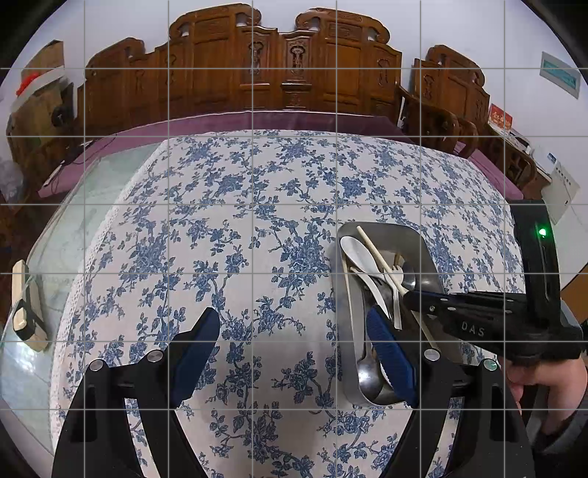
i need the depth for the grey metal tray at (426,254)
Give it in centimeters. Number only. 25.5
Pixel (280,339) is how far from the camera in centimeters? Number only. 23.1
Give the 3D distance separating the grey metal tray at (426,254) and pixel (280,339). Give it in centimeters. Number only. 20.8
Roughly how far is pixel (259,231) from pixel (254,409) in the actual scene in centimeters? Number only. 23.2
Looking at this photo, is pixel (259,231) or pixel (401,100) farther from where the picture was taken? pixel (401,100)
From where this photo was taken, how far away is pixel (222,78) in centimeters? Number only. 90.6
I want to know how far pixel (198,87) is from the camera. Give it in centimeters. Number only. 91.6
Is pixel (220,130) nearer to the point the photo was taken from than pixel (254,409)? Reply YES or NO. NO.
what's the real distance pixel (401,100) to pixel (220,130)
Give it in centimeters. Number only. 98.3
